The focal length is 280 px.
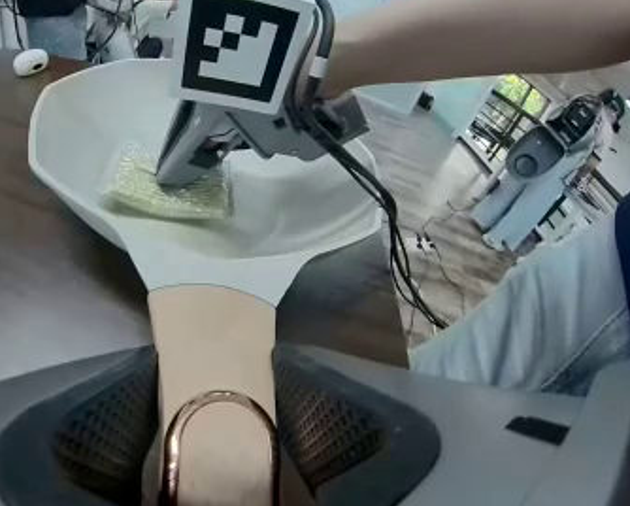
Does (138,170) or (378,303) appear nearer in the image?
(138,170)

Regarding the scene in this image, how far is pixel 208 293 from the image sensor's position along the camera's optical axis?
0.389ft

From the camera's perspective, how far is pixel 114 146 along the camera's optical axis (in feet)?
0.76

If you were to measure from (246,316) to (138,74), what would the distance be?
29.9 cm

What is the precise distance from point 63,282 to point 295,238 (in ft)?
0.65

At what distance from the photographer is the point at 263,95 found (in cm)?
13.8

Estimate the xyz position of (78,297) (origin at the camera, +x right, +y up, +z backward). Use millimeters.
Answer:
(-162, -38, -156)

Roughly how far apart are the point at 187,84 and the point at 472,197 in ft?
10.52

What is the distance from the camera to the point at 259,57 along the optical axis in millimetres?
120

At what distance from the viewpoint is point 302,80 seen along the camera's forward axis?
0.15 meters

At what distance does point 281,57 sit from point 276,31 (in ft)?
0.05

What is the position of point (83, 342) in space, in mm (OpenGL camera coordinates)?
(-144, -66, -144)

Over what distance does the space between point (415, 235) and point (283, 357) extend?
188.4cm

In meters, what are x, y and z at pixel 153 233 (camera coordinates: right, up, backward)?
(-0.134, 0.015, -0.214)

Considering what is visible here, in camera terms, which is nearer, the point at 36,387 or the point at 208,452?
the point at 36,387

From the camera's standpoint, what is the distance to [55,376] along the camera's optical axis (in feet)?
0.20

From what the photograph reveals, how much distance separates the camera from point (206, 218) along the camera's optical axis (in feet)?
0.79

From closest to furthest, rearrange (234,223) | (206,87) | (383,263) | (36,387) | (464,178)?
(36,387) < (206,87) < (234,223) < (383,263) < (464,178)

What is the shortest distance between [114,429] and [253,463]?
0.180 ft

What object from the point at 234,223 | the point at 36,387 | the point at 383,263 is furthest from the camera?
the point at 383,263

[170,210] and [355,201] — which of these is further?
[355,201]

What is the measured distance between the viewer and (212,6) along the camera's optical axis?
0.306 ft

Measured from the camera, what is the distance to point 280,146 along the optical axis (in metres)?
0.18
